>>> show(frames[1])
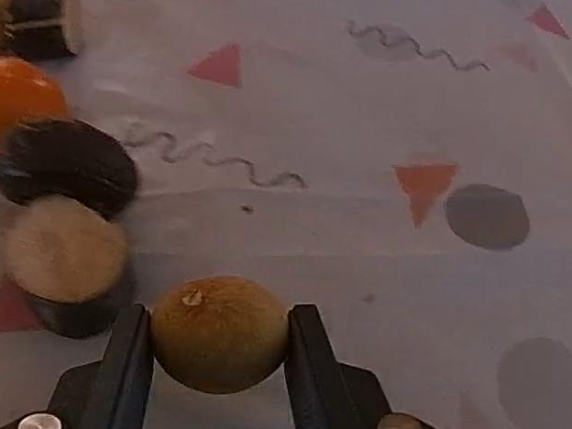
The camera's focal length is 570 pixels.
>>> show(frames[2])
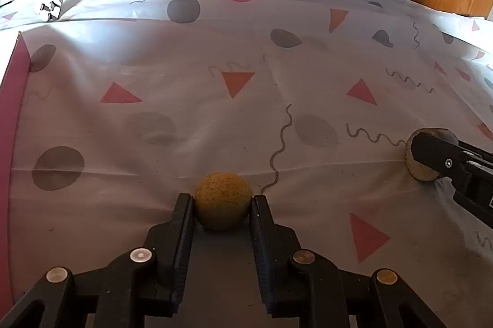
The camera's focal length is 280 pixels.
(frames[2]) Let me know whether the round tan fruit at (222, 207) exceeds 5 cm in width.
No.

